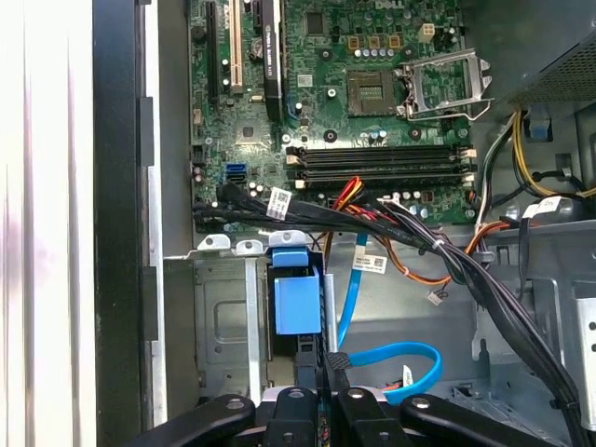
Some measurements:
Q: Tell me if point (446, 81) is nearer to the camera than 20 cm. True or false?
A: false
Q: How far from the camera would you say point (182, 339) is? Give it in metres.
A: Somewhere near 0.265 m.
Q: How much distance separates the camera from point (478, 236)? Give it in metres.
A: Point (478, 236) sits about 0.297 m away.
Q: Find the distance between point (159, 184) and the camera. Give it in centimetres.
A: 16.4 cm, roughly.
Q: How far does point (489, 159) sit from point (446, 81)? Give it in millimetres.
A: Around 80 mm, point to point.
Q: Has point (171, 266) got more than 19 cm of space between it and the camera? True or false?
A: true
